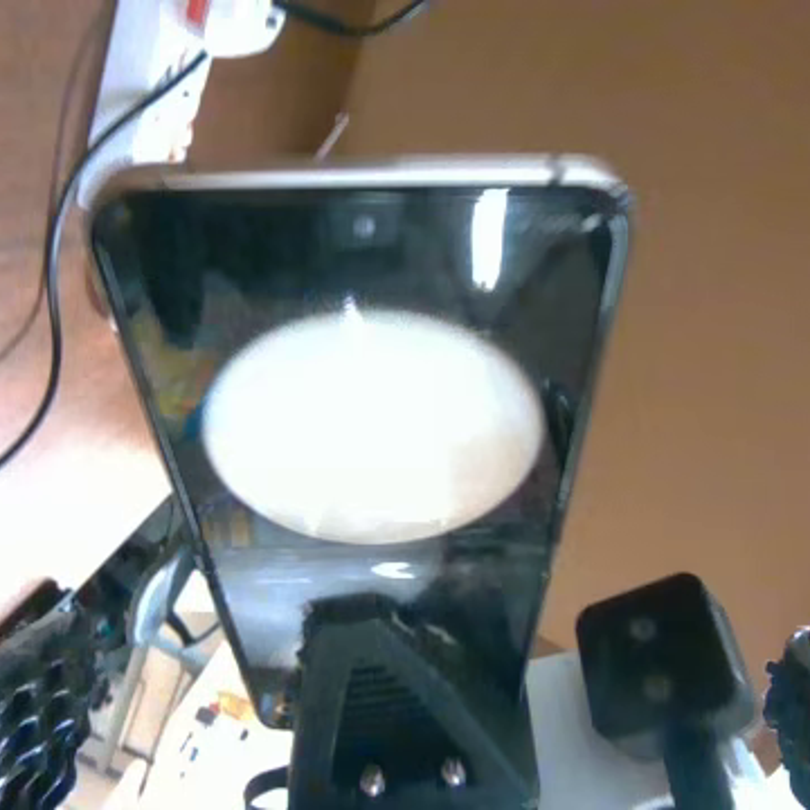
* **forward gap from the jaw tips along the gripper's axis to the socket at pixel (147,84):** 30 centimeters
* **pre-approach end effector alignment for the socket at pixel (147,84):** 14 centimeters to the left / 6 centimeters up
